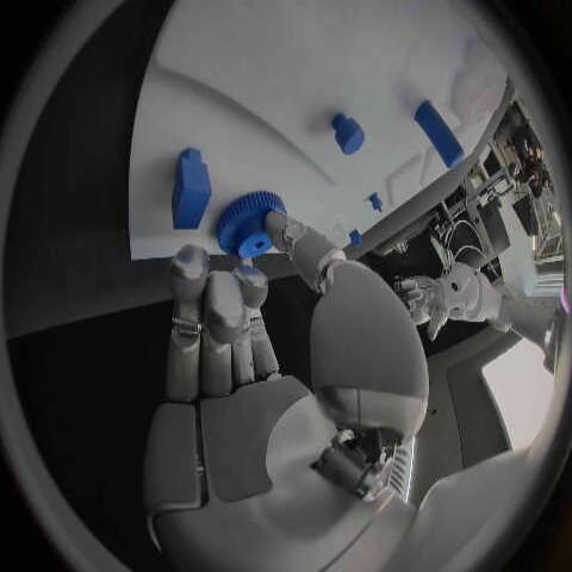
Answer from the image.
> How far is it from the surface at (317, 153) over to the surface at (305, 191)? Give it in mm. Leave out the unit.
48
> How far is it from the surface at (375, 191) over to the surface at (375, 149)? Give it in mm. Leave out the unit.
91
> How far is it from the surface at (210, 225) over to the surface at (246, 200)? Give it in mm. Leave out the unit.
33
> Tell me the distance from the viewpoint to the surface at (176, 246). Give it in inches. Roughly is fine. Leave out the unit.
4
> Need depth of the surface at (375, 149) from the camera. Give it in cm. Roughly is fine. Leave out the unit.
10
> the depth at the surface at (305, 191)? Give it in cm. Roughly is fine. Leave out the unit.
13
